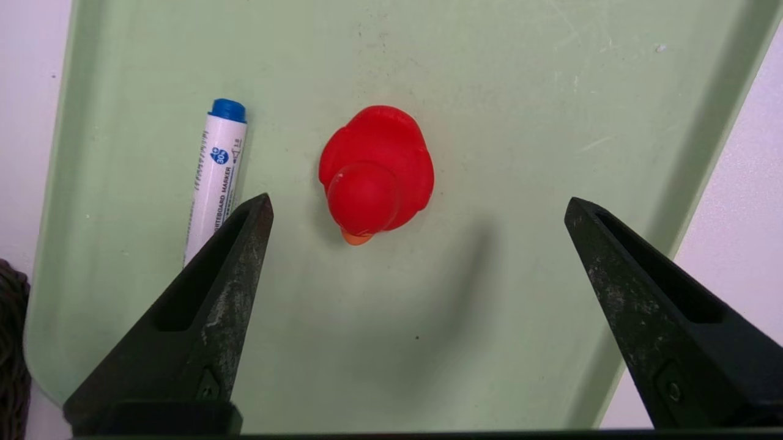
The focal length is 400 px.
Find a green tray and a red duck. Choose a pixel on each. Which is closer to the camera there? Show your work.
Green tray: at (489, 342), depth ≈ 18.0 cm
Red duck: at (375, 175), depth ≈ 13.9 cm
Compare the depths: 13.9 < 18.0
Closer: red duck
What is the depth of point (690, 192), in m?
0.159
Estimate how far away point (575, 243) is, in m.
0.119
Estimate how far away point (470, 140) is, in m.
0.168
